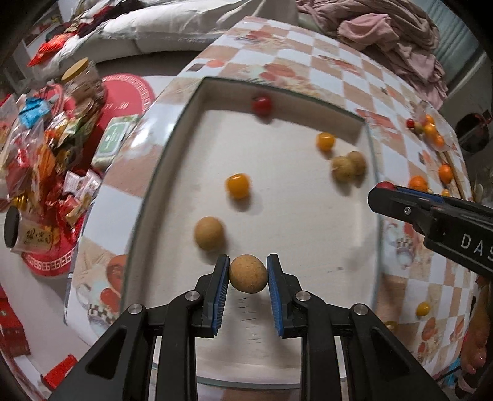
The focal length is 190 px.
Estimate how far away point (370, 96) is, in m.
0.260
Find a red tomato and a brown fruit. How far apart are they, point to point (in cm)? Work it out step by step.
Red tomato: pixel (262, 103), depth ≈ 19.2 cm
Brown fruit: pixel (249, 277), depth ≈ 10.7 cm
Difference in the image plane ≈ 16.1 cm
Depth difference = 19.2 − 10.7 = 8.5 cm
Distance = √(difference in the image plane² + depth difference²) = √(16.1² + 8.5²) = 18.2 cm
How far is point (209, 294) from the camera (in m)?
0.079
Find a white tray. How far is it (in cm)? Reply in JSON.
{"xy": [320, 226], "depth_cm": 17.4}
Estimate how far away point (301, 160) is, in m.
0.194
